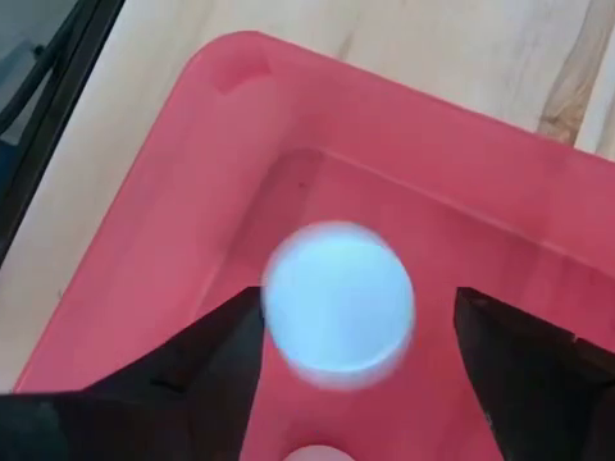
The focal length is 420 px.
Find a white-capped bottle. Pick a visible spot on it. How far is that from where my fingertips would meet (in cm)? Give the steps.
Where the fingertips would meet: pixel (366, 301), depth ≈ 10.9 cm
White-capped bottle: pixel (337, 305), depth ≈ 9.8 cm
Forward = object depth - fingertip depth = 9.8 - 10.9 = -1.1 cm
Right of the fingertips ≈ -0.8 cm
Down from the fingertips ≈ -0.1 cm
Total distance = √(forward² + right² + down²) = √((-1.1)² + (-0.8)² + (-0.1)²) = 1.4 cm
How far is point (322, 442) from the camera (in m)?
0.16
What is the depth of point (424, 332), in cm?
16.3
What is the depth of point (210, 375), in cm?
6.7
